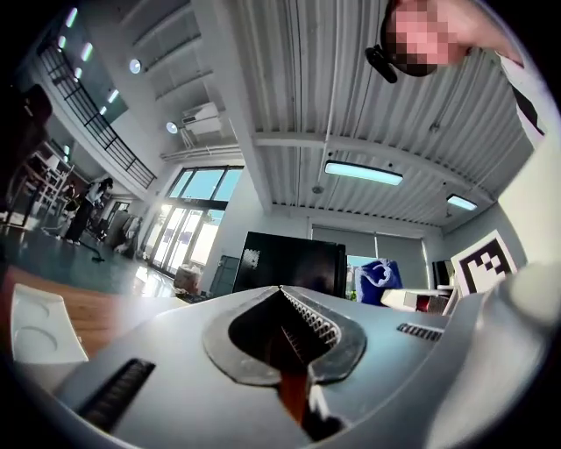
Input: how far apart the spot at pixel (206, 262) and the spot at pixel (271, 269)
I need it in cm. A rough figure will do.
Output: About 328 centimetres apart.
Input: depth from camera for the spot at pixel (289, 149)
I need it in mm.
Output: Its depth is about 1958 millimetres.
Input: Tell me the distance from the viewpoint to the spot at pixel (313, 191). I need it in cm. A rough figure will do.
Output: It's roughly 216 centimetres from the lens.
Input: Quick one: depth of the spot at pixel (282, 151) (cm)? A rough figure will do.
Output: It's 201 centimetres away.
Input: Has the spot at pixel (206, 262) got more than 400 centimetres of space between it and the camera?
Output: No.
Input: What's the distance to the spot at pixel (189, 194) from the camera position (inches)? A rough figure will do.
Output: About 188 inches.
